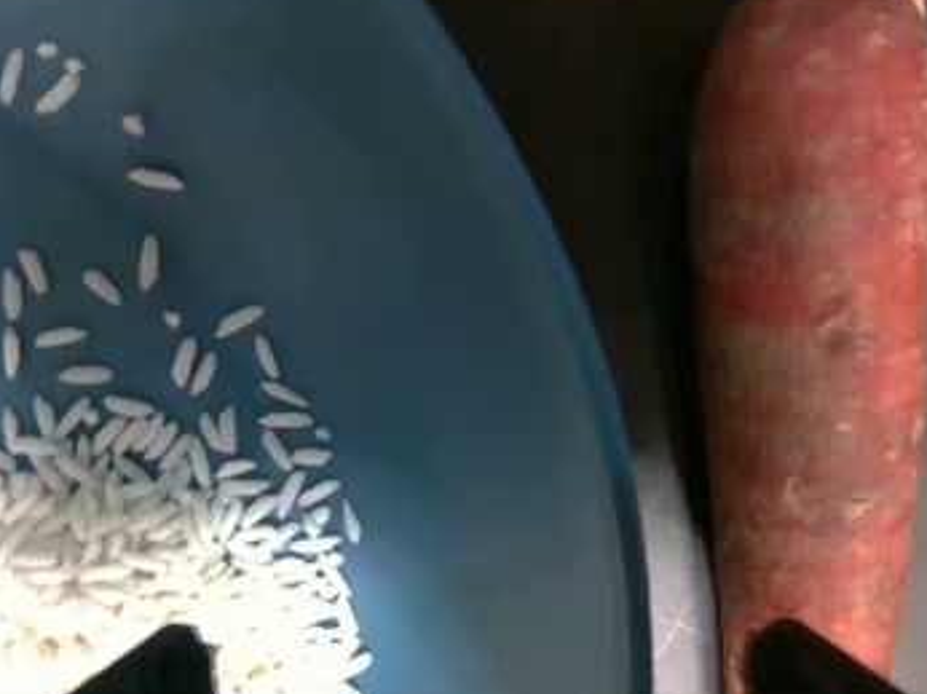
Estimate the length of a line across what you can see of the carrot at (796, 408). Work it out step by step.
Physical size ≈ 2.4 cm
Endpoints: (705, 408), (925, 408)
Size in the image = 925 - 705 = 220 px
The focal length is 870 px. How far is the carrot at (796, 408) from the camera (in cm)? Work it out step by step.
Distance = focal length * physical size / size in the image = 870 * 2.4 / 220 = 9.5 cm
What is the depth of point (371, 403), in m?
0.11
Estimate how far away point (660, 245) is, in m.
0.12
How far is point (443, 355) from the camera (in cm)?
10.7
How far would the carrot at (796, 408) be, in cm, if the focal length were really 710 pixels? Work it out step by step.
Distance = focal length * physical size / size in the image = 710 * 2.4 / 220 = 7.7 cm
